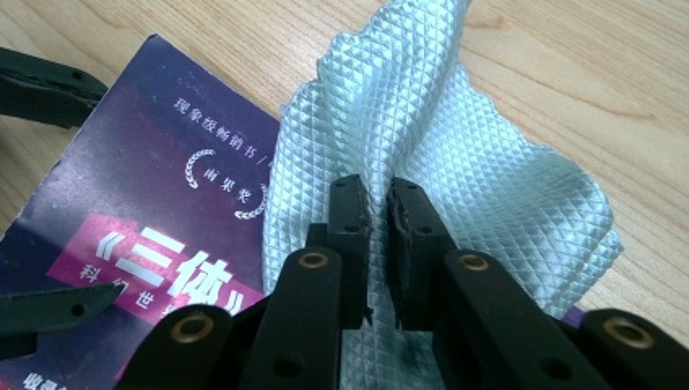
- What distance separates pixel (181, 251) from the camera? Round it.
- Roughly 11 centimeters from the viewpoint.
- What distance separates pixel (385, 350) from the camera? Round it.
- Roughly 9 centimeters from the viewpoint.
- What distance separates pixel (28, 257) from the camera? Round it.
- Roughly 11 centimeters from the viewpoint.
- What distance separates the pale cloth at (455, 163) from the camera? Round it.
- Roughly 11 centimeters from the viewpoint.
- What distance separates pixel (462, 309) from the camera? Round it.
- Roughly 6 centimeters from the viewpoint.
